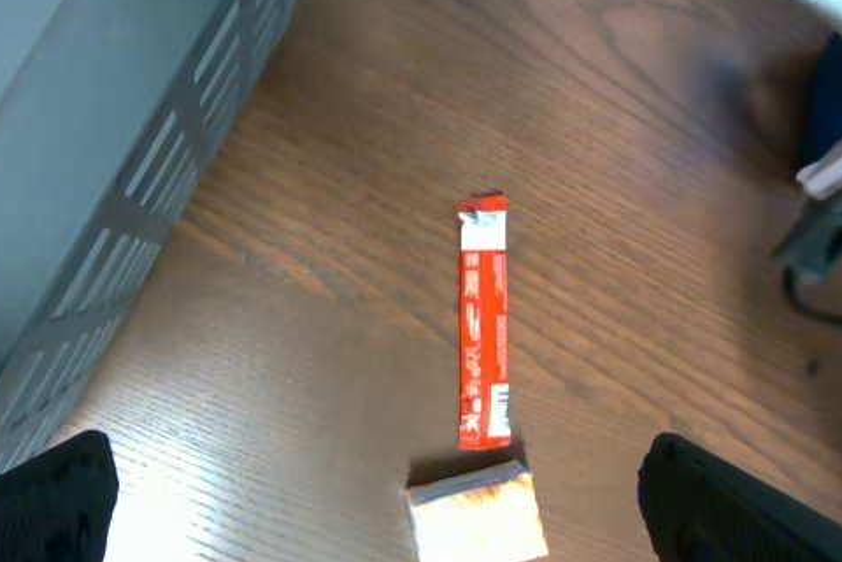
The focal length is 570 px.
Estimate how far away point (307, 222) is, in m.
0.35
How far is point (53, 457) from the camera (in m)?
0.08
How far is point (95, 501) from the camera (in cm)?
9.3
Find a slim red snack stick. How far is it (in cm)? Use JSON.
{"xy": [483, 211], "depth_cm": 36.1}
